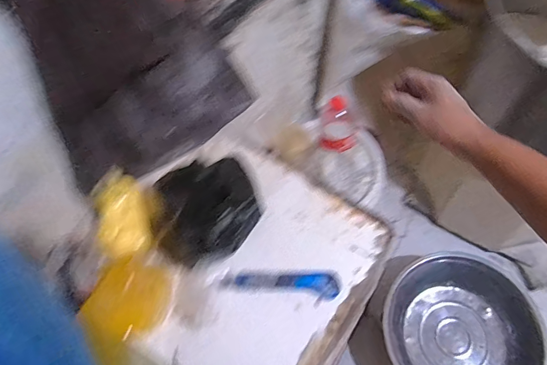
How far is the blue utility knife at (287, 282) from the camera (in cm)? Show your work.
Edge pixels: (224, 276), (340, 291)
True span across the line of sight ≈ 16.7 cm
Apparent span = √((340 - 224)² + (291 - 276)²) = 117 px
Focal length ≈ 370 px
Distance from the camera = focal length × true span / apparent span = 370 × 16.7 / 117 = 52.8 cm
